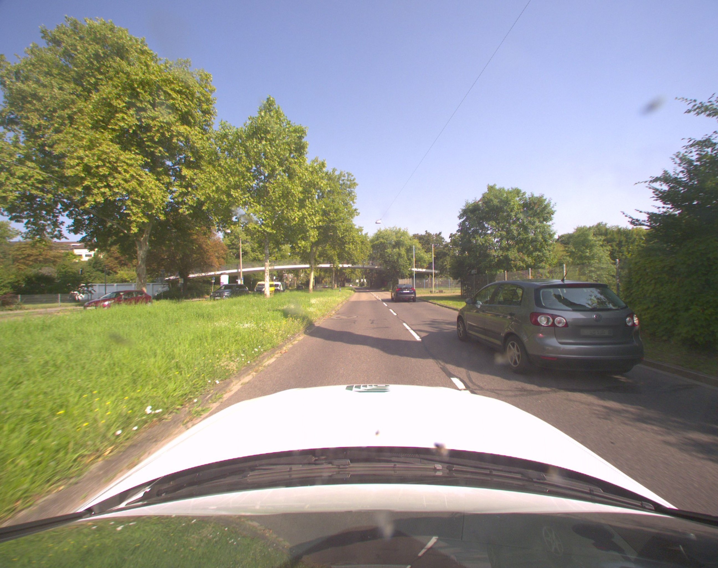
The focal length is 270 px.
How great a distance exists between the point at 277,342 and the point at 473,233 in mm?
17536

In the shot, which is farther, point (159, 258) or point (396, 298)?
point (159, 258)

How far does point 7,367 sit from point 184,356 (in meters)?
2.09

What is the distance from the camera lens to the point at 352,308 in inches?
685

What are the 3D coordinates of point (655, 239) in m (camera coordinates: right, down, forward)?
(6.27, -0.91, 5.78)

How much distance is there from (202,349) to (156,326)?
8.44 ft

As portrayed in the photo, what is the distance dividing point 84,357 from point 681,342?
10351 millimetres

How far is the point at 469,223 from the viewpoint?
19.4 m

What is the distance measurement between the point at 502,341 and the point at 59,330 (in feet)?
31.4

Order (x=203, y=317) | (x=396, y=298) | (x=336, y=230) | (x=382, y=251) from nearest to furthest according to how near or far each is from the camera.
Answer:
(x=203, y=317) → (x=396, y=298) → (x=336, y=230) → (x=382, y=251)

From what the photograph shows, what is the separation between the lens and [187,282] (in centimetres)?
4127

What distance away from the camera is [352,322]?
1068 cm

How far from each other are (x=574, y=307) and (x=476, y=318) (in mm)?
2339

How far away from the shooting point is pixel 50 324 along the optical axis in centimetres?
667

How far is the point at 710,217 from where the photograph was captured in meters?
5.04

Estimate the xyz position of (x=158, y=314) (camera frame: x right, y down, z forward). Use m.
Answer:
(-5.69, 0.87, 7.44)

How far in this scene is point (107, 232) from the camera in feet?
82.3

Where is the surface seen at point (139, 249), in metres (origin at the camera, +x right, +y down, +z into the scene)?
(-20.76, -2.96, 24.80)

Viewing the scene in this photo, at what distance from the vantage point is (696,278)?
197 inches

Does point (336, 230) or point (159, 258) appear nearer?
point (336, 230)

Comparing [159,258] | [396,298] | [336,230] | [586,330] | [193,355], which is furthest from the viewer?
[159,258]

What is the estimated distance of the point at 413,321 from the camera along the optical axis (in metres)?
10.4

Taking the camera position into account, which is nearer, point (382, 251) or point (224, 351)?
point (224, 351)
